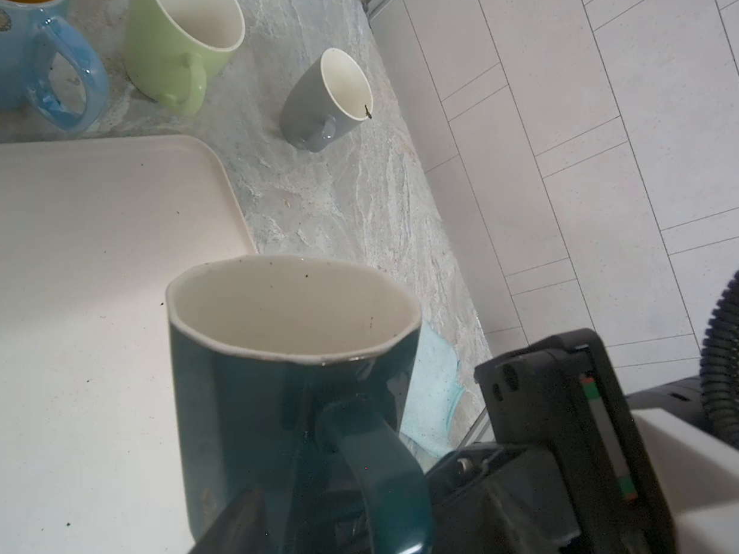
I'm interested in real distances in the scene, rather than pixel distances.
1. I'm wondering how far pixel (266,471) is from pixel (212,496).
2.4cm
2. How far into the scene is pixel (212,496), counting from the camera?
12.1cm
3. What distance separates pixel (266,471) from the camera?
11.1cm
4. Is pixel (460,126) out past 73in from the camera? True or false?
False
